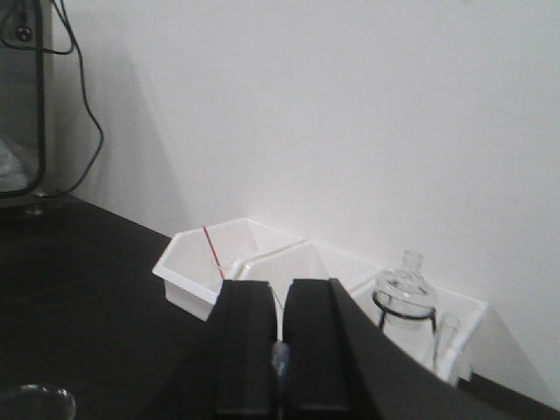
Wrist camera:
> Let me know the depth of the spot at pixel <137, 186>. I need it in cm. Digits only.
110.8
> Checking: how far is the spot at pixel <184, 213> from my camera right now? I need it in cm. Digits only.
102.1
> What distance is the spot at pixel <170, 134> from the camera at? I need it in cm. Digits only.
101.2
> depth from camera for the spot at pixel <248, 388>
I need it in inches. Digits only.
3.0
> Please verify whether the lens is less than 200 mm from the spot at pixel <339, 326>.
Yes
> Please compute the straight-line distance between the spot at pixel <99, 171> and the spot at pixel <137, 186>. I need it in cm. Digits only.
16.5
